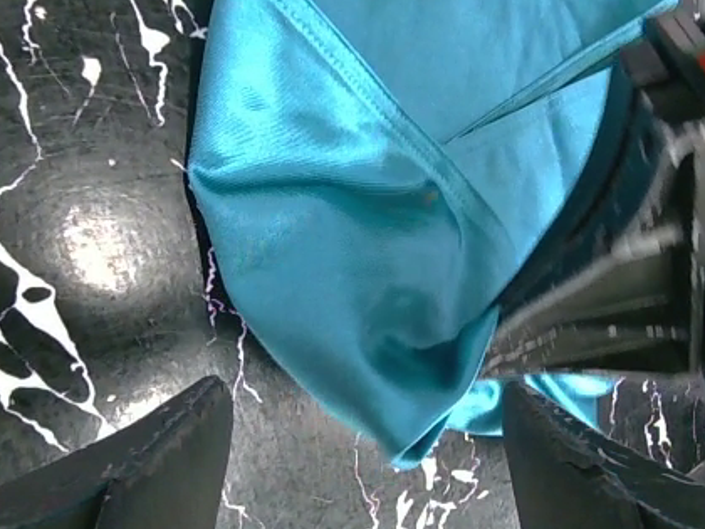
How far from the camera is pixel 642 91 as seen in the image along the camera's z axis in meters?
0.168

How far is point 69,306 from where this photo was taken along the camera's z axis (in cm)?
19.3

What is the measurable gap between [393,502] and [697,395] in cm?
22.5

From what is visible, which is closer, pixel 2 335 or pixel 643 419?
pixel 2 335

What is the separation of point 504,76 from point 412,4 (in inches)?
2.06

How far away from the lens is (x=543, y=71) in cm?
28.9

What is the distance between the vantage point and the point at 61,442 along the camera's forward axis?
0.193m

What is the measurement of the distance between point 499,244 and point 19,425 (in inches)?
7.22

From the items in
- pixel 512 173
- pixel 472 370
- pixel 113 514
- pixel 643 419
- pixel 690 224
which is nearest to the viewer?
pixel 113 514

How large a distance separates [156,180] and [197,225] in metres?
0.018

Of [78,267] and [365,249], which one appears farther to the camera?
[365,249]

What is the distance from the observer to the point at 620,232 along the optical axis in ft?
0.593

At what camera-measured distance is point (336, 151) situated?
230 millimetres

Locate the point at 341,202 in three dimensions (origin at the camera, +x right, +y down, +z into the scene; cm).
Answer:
(-0.4, -2.2, 23.6)

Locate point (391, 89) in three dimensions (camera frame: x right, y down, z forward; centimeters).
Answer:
(1.5, -6.5, 24.9)

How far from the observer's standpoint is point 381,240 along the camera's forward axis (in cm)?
24.2

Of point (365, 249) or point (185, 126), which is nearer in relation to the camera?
point (185, 126)

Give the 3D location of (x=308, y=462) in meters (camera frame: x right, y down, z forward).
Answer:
(-0.016, 0.073, 0.237)

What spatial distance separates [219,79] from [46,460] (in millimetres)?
125

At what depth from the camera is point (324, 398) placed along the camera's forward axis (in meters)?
0.224

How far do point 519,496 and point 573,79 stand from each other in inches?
8.58

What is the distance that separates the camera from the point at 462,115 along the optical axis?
268 mm

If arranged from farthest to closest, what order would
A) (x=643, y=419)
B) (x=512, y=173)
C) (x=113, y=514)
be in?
(x=643, y=419)
(x=512, y=173)
(x=113, y=514)
